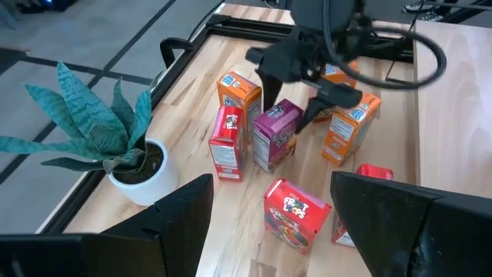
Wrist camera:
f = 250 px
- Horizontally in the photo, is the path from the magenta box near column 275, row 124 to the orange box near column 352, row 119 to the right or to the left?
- right
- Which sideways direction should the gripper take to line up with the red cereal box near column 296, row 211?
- right
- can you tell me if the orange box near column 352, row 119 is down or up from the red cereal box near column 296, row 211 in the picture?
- up
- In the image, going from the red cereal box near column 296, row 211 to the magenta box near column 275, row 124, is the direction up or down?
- up
